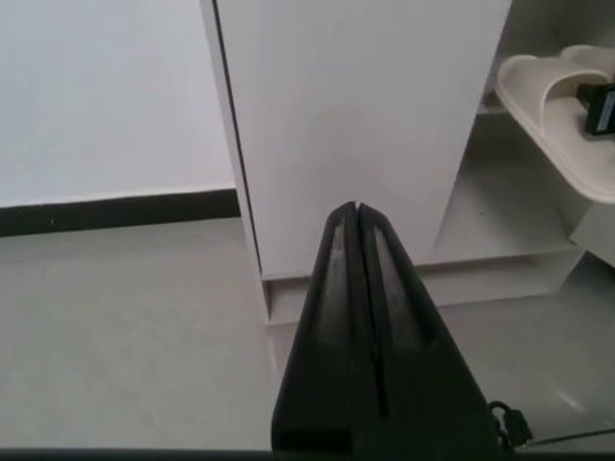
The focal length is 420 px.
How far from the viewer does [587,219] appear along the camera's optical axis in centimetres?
50.4

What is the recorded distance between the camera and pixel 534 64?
379mm

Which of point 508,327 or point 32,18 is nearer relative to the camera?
point 32,18

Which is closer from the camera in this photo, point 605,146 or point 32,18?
point 605,146

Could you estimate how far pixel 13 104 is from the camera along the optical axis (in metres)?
0.567

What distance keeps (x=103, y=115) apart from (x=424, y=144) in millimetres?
446

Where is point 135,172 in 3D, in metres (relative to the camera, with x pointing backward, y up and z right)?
(-0.657, 0.090, -0.266)

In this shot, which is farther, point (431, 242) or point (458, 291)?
point (458, 291)

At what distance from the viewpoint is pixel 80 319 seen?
62.3 centimetres

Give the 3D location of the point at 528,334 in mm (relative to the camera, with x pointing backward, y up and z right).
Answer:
(-602, -154, 326)

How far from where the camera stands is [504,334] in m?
0.602

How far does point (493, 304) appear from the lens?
634mm

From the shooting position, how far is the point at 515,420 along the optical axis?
50.6 centimetres

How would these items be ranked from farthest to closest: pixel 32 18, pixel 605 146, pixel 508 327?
pixel 508 327, pixel 32 18, pixel 605 146

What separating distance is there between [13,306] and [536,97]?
2.414 feet

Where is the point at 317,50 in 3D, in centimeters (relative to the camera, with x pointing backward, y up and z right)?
(-31.4, 13.5, 0.7)

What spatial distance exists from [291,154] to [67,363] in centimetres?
45.4

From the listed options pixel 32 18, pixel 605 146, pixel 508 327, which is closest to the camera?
pixel 605 146

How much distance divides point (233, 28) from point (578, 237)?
484 millimetres

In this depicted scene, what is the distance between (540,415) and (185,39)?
660 millimetres

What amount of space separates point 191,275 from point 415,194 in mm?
386

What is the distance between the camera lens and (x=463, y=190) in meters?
0.606

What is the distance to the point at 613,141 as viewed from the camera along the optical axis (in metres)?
0.335
